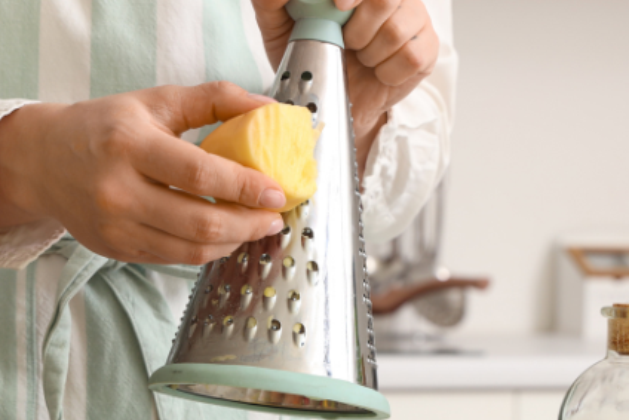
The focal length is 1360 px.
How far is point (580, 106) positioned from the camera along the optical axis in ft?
8.41

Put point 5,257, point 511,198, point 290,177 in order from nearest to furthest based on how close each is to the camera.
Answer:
point 290,177 → point 5,257 → point 511,198

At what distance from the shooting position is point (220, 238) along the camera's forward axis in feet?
2.22

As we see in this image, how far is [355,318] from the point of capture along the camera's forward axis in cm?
72

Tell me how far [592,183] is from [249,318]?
1.96 metres

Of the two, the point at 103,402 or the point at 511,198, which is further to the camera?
the point at 511,198

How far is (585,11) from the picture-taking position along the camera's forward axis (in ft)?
8.40

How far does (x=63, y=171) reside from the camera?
712 mm

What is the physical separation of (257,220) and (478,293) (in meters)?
1.85

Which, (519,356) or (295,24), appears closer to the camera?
(295,24)

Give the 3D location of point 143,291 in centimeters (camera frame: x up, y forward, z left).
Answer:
(-6, 96, 12)

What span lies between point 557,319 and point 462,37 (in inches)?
21.9

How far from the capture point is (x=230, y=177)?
25.7 inches

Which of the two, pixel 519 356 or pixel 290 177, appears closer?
pixel 290 177

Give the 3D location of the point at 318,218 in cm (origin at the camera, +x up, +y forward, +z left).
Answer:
(0, 73, 0)

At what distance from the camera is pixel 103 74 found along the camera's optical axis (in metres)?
0.95

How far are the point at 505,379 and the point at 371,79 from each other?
3.76 ft

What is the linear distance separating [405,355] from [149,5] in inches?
45.7

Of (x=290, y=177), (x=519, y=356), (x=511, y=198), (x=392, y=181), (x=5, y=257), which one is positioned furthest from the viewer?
(x=511, y=198)

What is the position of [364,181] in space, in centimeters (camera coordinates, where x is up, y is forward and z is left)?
(2, 106, -4)

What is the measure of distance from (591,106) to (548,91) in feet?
0.30

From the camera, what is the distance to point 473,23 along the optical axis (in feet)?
8.29

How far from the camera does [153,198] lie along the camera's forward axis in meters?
0.68
